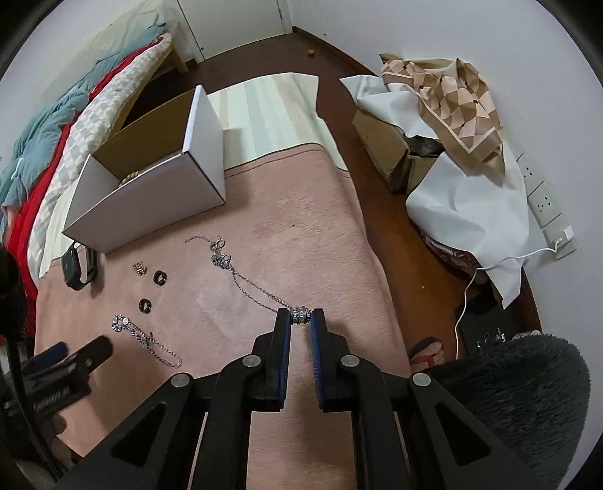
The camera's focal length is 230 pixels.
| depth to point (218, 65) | 51 inches |
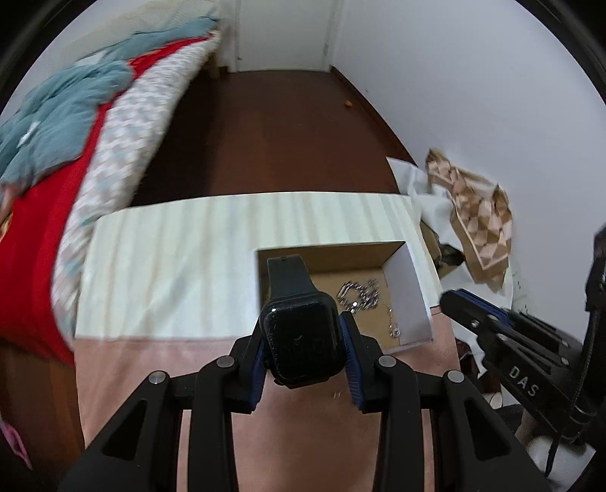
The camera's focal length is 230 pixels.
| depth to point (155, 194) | 33 inches |
